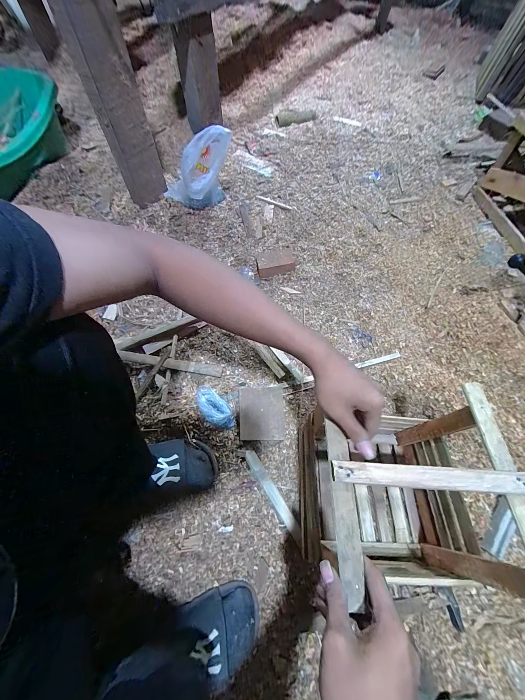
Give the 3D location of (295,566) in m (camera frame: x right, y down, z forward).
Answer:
(0.062, 0.408, 0.470)

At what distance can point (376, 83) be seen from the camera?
1213 millimetres

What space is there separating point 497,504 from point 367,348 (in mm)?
407

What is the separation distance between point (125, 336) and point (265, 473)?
20.27 inches

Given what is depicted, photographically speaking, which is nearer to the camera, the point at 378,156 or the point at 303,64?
the point at 378,156

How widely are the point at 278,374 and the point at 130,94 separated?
2.677ft

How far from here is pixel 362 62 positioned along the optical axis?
49.47 inches

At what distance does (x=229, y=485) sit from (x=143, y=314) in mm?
518

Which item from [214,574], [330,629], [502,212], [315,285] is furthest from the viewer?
[502,212]

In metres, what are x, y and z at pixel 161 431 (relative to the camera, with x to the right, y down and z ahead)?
(-0.233, 0.188, 0.577)

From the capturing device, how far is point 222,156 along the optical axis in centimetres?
79.3

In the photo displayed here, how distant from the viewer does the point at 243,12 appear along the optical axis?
0.96 metres

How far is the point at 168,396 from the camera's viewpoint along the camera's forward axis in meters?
0.61

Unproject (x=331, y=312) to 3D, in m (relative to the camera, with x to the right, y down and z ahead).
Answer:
(0.200, -0.108, 0.721)

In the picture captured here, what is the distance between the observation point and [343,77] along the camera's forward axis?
1214mm

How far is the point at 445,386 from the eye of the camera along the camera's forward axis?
1.892ft

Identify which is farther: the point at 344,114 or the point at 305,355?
the point at 344,114

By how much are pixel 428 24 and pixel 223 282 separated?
2385mm

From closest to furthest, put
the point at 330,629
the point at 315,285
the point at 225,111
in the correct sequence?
1. the point at 330,629
2. the point at 315,285
3. the point at 225,111

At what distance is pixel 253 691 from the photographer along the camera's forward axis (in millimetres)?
412

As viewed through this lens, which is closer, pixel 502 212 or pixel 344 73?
pixel 502 212

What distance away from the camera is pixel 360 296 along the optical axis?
746 mm

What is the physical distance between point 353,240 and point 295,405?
606 mm
